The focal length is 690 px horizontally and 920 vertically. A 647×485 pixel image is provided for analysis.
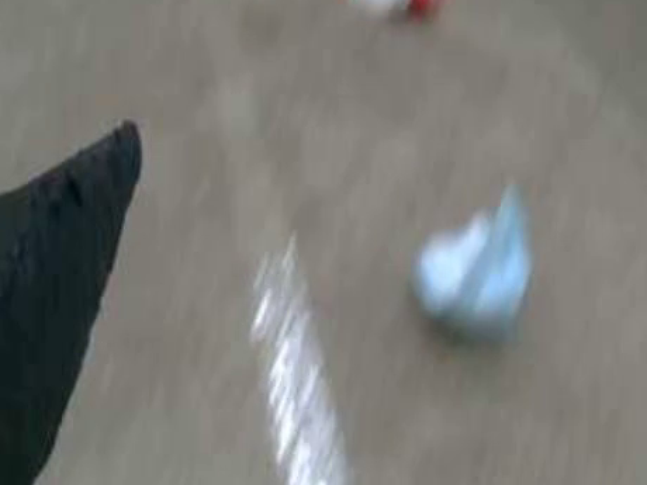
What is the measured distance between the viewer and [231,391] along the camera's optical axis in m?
0.391

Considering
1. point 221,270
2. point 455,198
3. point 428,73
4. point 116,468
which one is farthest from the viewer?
point 428,73

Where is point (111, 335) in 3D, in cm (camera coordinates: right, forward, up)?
(-11.5, 39.1, -3.7)

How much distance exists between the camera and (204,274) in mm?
438

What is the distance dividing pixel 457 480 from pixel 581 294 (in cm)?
20.7

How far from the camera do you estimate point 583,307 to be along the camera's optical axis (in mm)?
534

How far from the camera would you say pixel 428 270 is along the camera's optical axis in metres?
0.493

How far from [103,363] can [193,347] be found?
0.160 ft

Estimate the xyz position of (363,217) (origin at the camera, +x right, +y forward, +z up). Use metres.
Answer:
(0.032, 0.521, 0.016)

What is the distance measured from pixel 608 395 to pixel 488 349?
0.090 meters

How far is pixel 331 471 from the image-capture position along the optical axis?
1.241 feet

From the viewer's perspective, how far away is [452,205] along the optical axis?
0.563 meters

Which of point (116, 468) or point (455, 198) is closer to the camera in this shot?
point (116, 468)

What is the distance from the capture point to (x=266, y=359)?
1.350 ft

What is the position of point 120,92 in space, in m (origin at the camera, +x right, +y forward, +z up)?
(-0.154, 0.528, 0.088)

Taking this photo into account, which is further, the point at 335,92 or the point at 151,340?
the point at 335,92

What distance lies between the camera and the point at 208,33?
0.622 m

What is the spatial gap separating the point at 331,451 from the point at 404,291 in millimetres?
126

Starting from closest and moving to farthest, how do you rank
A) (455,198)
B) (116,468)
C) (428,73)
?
(116,468) < (455,198) < (428,73)

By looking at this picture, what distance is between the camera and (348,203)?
20.73 inches

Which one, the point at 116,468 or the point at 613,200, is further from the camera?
the point at 613,200

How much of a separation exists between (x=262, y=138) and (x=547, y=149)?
0.303 m

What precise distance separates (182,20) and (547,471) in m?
0.420
